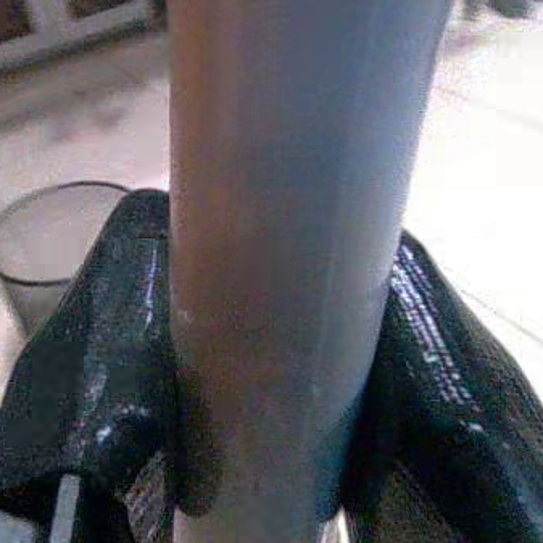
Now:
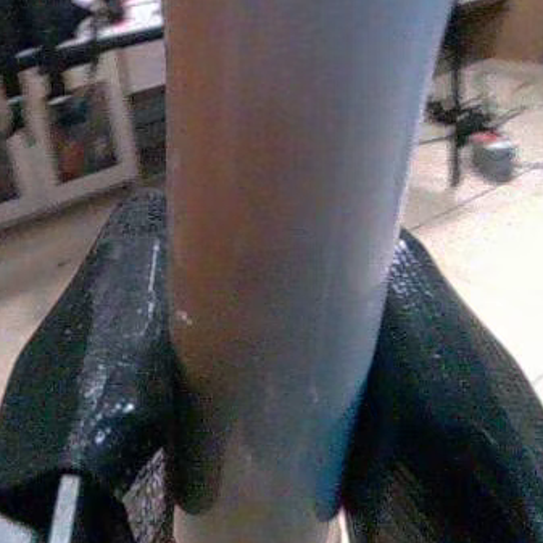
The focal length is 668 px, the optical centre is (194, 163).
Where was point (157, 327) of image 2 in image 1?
on the gripper
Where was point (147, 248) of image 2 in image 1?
on the gripper
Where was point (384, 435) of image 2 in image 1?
on the gripper
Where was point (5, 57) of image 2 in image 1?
out of view
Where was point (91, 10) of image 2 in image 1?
out of view
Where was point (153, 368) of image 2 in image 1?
on the gripper
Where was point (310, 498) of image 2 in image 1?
on the gripper
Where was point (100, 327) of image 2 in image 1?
on the gripper
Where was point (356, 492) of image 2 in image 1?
on the gripper
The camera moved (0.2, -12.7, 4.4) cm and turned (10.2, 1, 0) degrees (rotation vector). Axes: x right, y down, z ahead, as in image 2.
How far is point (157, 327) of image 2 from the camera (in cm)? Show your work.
Same point in image 1: it moves with the camera, so can't triangulate
Depth ≈ 6.2 cm
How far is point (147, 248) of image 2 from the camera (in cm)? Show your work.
Same point in image 1: it moves with the camera, so can't triangulate
Depth ≈ 6.9 cm
